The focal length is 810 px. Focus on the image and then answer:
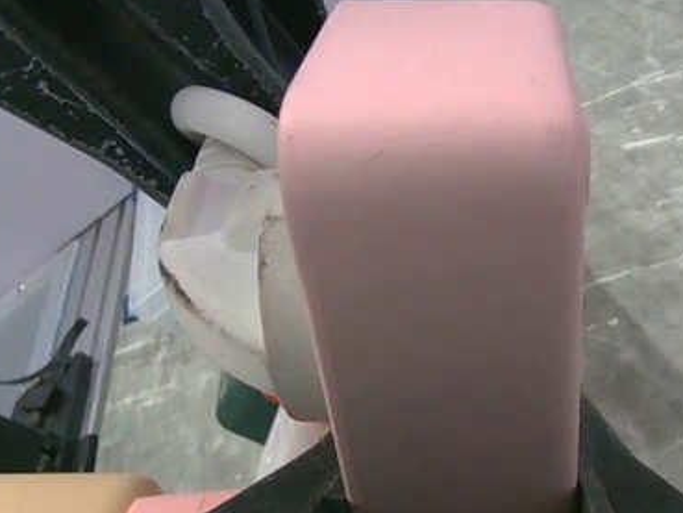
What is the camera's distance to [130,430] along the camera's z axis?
1.703 ft

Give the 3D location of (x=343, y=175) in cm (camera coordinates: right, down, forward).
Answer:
(0.0, -0.7, 7.2)

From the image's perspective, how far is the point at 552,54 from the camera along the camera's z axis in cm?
7.8

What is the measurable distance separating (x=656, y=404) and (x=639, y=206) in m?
0.103

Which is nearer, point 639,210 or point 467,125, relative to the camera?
point 467,125

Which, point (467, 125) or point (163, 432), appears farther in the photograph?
point (163, 432)

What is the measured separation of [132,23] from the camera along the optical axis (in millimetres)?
120

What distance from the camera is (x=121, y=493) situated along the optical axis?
0.177 metres

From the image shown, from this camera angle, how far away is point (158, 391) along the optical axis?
0.526m

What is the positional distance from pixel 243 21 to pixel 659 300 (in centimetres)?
22.1

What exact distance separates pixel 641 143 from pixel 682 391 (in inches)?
5.54

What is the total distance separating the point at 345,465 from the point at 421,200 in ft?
0.114

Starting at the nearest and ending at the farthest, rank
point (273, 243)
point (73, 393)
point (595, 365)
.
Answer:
point (273, 243) → point (595, 365) → point (73, 393)

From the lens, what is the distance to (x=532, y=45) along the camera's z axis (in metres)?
0.080

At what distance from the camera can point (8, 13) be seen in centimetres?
12.2

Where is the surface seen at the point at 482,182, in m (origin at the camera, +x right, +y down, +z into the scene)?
(0.012, -0.007, 0.070)

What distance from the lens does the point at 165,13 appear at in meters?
0.119

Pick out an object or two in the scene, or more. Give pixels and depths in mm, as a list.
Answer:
- socket (447,273): 75 mm
- plug (228,265): 112 mm
